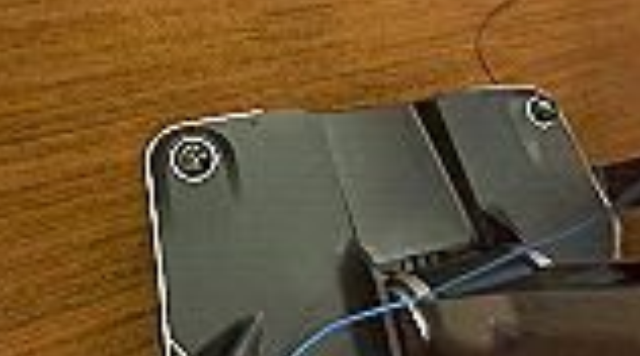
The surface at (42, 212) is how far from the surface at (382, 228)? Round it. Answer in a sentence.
Measured point to point, the surface at (382, 228) and the surface at (42, 212) are 45 centimeters apart.

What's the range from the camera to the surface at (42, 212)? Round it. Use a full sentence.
The distance between the camera and the surface at (42, 212) comes out to 48 centimeters.

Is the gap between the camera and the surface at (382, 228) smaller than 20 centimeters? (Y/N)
N

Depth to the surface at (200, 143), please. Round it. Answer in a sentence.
As far as I can tell, the surface at (200, 143) is 44 centimeters from the camera.

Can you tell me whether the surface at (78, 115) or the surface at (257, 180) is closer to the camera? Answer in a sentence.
The nearer to the camera, of the surface at (78, 115) and the surface at (257, 180), is the surface at (257, 180).

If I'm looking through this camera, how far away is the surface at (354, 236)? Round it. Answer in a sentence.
The range from the camera to the surface at (354, 236) is 45 centimeters.

